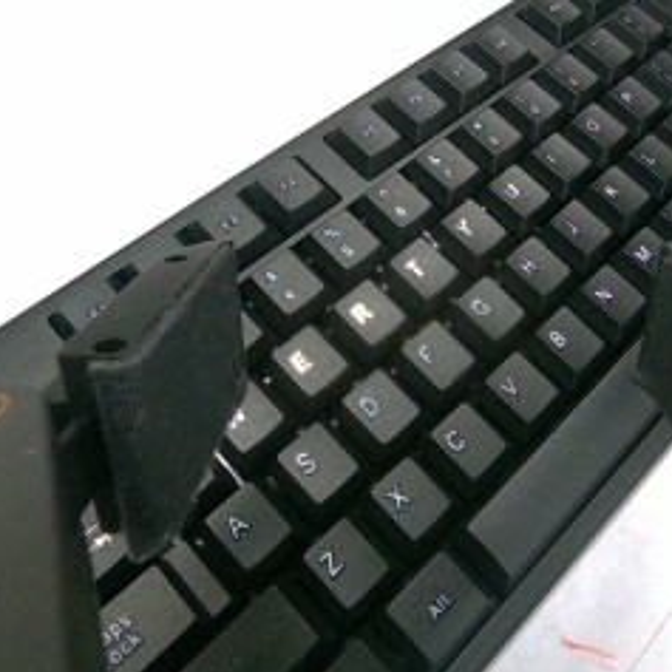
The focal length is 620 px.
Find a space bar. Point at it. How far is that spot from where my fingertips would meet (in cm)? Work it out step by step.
Where the fingertips would meet: at (430, 313), depth ≈ 10.8 cm
Space bar: at (528, 511), depth ≈ 13.6 cm
Forward = object depth - fingertip depth = 13.6 - 10.8 = 2.8 cm
Right of the fingertips ≈ 2.3 cm
Down from the fingertips ≈ 4.2 cm
Straight-line distance = √(forward² + right² + down²) = √(2.8² + 2.3² + 4.2²) = 5.5 cm
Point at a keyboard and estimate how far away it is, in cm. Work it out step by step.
Position in the image: (449, 228)
Edges: (352, 107), (613, 512)
Apparent size = √((613 - 352)² + (512 - 107)²) = 482 px
Actual size ≈ 12.8 cm
Distance = focal length × actual size / apparent size = 620 × 12.8 / 482 = 16.5 cm
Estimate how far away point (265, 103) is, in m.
0.199
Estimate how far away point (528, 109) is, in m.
0.181
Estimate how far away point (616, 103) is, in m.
0.188
